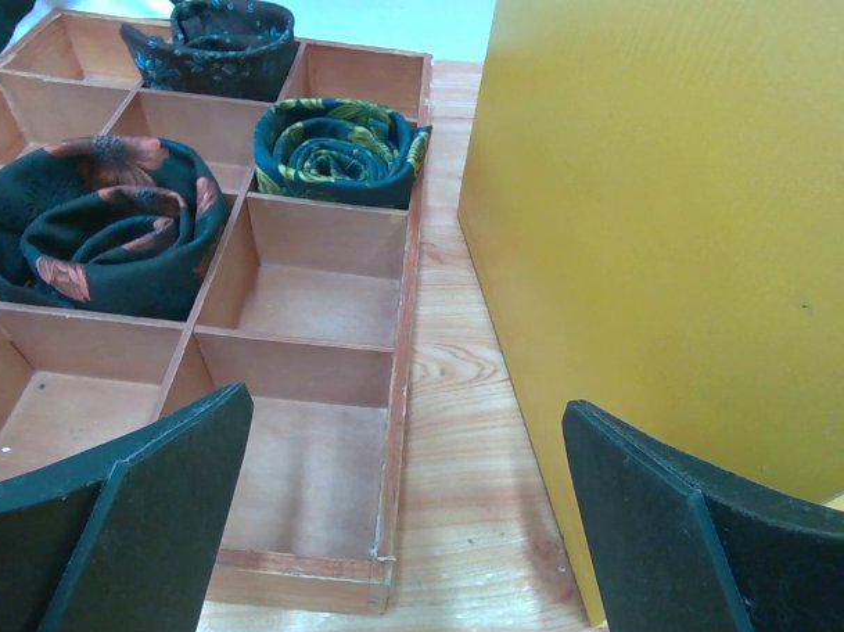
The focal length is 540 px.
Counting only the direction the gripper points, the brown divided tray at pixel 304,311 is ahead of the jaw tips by 111 millimetres.
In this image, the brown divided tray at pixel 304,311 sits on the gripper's left.
